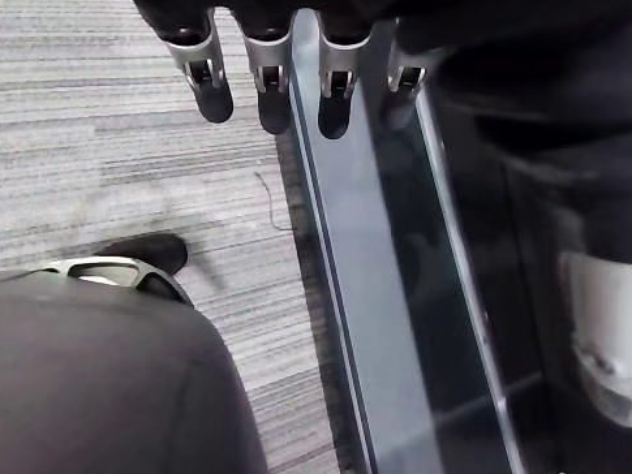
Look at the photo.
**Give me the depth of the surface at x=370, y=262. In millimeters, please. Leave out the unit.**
544

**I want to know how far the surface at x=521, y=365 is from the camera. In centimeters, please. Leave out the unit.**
61.8

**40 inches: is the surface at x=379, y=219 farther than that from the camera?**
No.

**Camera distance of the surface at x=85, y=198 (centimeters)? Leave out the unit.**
54.7

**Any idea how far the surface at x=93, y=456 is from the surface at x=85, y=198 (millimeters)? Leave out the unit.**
518

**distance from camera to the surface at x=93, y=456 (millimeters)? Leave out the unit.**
110

